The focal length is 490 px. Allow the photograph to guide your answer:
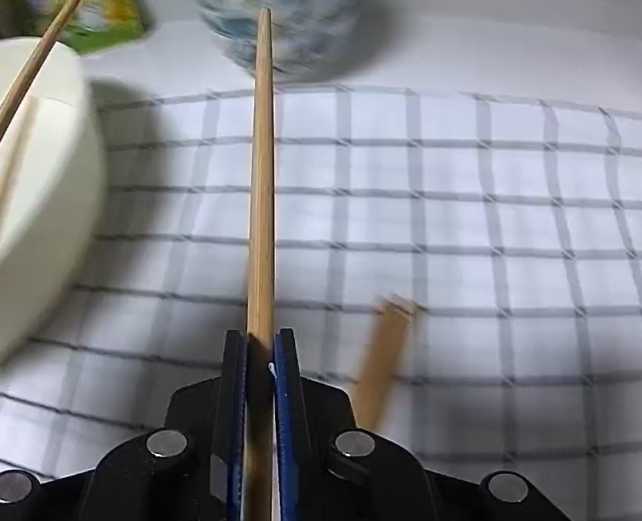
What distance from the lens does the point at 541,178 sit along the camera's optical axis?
0.299m

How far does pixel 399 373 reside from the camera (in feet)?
0.796

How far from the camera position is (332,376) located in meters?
0.244

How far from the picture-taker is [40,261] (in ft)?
0.751

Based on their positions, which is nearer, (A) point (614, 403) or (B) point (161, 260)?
(A) point (614, 403)

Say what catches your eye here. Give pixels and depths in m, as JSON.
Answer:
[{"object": "dish", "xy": [61, 184], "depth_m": 0.227}, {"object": "checked cloth", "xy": [533, 249], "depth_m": 0.276}]

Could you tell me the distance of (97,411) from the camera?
23.6 centimetres

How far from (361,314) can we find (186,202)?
135mm

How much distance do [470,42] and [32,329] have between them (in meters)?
0.410

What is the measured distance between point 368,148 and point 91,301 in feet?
0.660

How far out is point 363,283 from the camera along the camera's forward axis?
0.272m

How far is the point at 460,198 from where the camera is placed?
298 millimetres

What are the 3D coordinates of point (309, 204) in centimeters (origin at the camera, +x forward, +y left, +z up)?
(30.1, 0.7, 3.4)

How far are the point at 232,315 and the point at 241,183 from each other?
0.093 metres

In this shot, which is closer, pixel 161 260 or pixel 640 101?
pixel 161 260

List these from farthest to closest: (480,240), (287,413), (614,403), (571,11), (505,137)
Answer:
(571,11) → (505,137) → (480,240) → (614,403) → (287,413)

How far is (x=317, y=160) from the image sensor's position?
1.041 ft

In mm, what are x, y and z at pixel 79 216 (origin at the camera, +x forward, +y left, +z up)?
(257, 138, 24)
